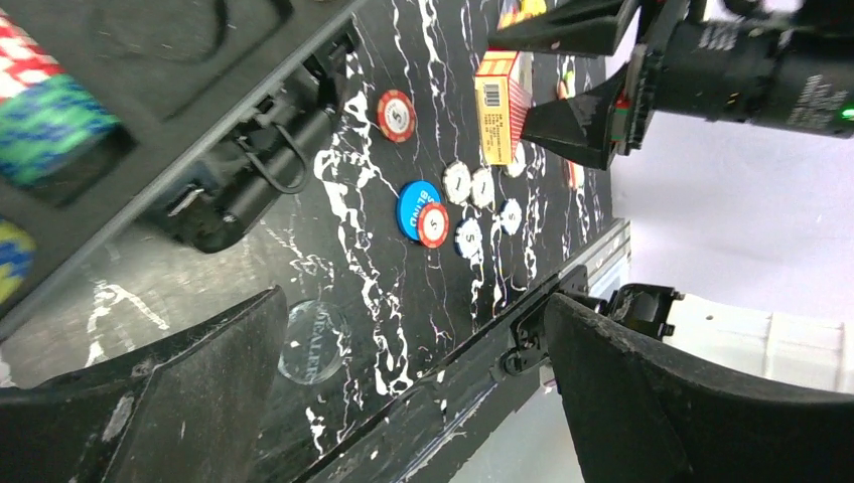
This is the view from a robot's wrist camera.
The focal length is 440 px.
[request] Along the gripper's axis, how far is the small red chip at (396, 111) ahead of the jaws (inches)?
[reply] around 8.6 in
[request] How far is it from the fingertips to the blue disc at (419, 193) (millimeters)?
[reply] around 226 mm
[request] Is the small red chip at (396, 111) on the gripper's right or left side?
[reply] left
